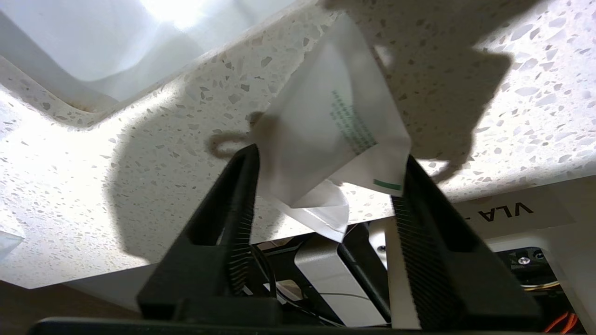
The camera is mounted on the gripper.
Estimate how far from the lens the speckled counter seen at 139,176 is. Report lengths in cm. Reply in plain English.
The camera is separated from the speckled counter seen at 139,176 by 17.0cm.

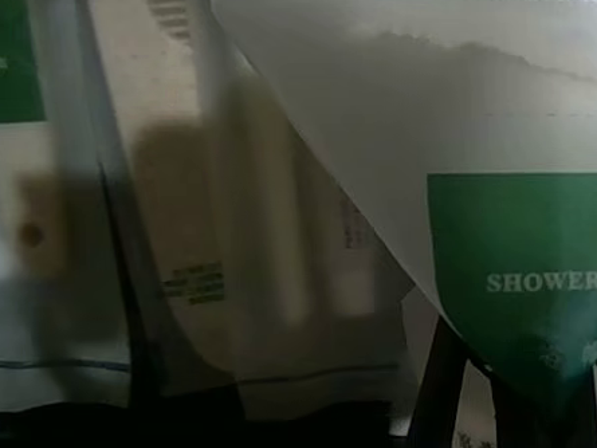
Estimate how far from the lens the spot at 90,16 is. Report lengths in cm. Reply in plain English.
The camera is separated from the spot at 90,16 by 16.4cm.

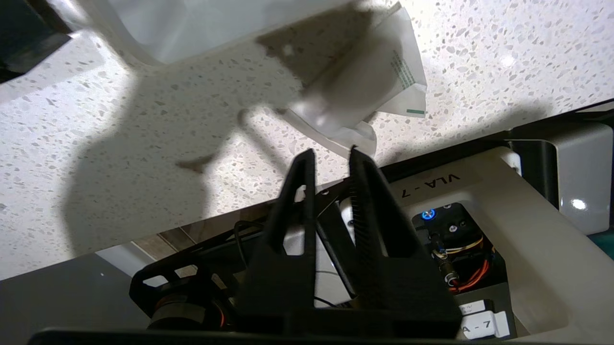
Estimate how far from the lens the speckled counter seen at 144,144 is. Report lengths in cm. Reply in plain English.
The camera is separated from the speckled counter seen at 144,144 by 21.8cm.

